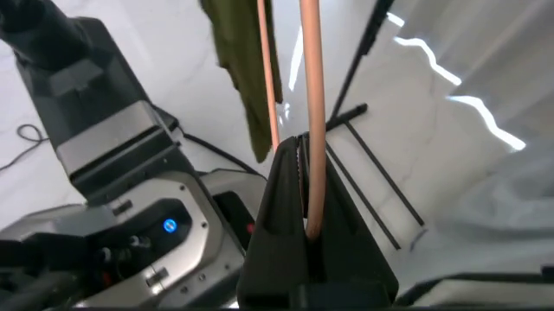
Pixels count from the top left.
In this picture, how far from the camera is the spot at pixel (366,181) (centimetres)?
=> 117.1 centimetres
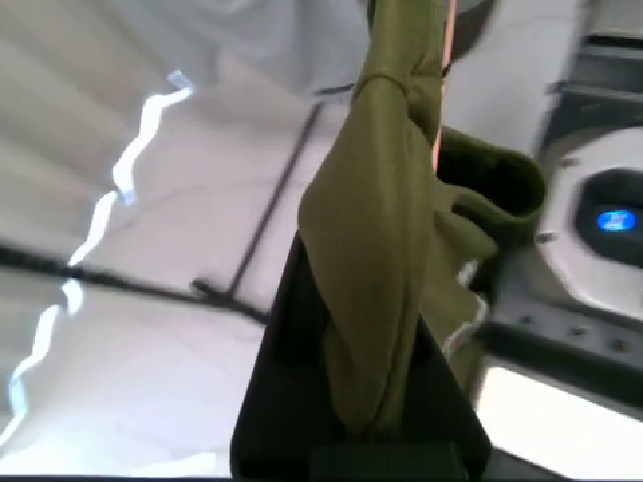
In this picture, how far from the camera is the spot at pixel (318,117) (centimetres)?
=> 129.3 centimetres
